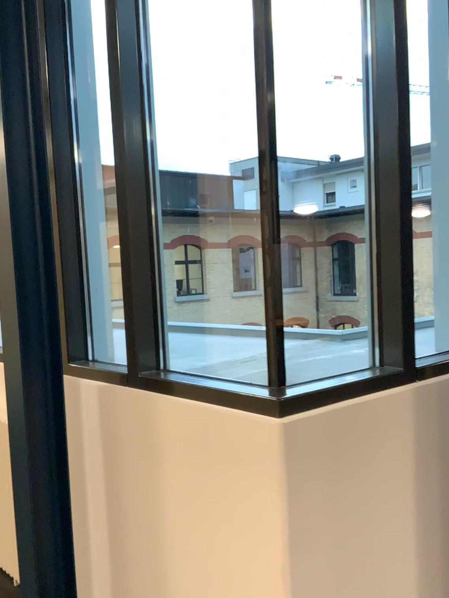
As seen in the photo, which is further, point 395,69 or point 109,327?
point 109,327

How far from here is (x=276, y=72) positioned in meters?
3.92

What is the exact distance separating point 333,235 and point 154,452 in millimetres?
962

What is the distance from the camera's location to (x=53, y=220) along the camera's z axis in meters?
2.54

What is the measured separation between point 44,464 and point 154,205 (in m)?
1.02

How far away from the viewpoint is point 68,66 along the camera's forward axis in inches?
104

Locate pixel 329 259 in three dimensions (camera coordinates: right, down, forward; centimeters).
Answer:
(36, -14, 219)

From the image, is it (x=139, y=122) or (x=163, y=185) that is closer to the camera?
(x=139, y=122)

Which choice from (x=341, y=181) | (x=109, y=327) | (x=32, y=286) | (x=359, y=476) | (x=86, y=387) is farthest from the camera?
(x=109, y=327)

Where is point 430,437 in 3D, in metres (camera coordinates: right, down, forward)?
(0.70, 0.47, 2.14)

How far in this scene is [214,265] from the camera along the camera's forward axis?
235cm

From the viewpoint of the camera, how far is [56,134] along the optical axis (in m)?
2.59

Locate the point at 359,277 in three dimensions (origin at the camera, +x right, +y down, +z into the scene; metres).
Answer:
(0.47, -0.08, 2.18)

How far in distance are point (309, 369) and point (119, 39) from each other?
4.62 feet

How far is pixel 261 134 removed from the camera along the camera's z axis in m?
1.82

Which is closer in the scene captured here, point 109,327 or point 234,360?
point 234,360

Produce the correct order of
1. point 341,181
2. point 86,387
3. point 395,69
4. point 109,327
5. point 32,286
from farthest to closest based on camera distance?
1. point 109,327
2. point 86,387
3. point 32,286
4. point 341,181
5. point 395,69

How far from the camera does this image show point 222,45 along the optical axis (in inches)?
176

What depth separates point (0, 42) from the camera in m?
2.31

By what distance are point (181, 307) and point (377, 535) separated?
103cm

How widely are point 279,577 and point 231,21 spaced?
3867 millimetres

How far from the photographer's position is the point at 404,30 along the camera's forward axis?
2.06 meters

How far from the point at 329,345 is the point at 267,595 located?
1.09 metres
